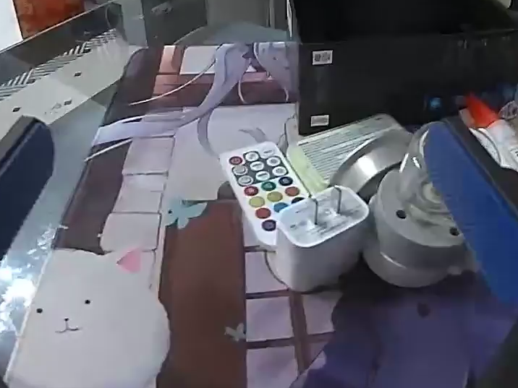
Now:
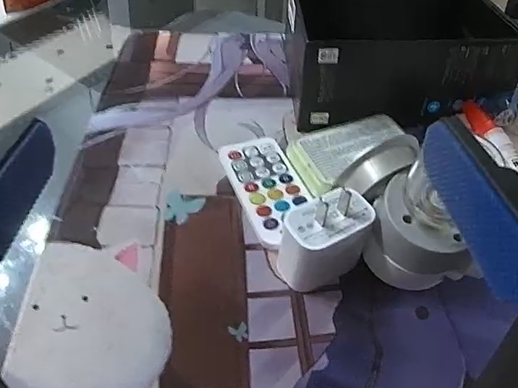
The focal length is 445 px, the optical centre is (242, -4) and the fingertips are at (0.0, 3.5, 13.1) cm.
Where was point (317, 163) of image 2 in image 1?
[316, 164]
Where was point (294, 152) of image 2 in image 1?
[294, 154]
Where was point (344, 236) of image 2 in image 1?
[336, 233]
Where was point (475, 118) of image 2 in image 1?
[478, 113]
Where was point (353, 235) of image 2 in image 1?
[346, 232]
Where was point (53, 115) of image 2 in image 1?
[62, 131]
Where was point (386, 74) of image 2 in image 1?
[383, 73]
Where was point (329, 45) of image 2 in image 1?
[323, 47]
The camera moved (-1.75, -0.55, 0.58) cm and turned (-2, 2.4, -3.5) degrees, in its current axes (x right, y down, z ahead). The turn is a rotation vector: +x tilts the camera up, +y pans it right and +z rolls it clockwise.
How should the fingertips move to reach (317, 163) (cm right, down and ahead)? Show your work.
Match in image 1: (316, 164)
Lens distortion: significant, but it mostly cancels in the depth
Without the rotation = (316, 164) rotated by (2, -2.4, 3.5) degrees = (286, 149)
Parallax in x = 286 − 317 = -31 px
Pixels from centre = 286 − 242 = 44 px
Depth = (focal length × move right − pixels from centre × move ahead) / parallax = (445 × (-1.75) − 44 × 0.58) / (-31) = (-778.75 − 25.52) / (-31) = -804.27 / (-31) = 25.9 cm
Right of the camera ≈ 4.7 cm
Down from the camera ≈ 10.4 cm
From the fingertips = (right, down, depth) − fingertips = (4.7, 10.4, 25.9) − (0.0, 3.5, 13.1) = (4.7, 6.9, 12.8) cm
Would the fingertips close on that exact spot? no
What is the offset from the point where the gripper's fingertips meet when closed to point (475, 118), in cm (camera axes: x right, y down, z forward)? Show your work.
Match in image 1: (478, 113)
Lens distortion: too large to triangulate
Depth ≈ 27.7 cm
Right of the camera ≈ 16.6 cm
Down from the camera ≈ 8.8 cm
From the fingertips = (right, down, depth) − fingertips = (16.6, 8.8, 27.7) − (0.0, 3.5, 13.1) = (16.6, 5.3, 14.6) cm
Would the fingertips close on that exact spot? no
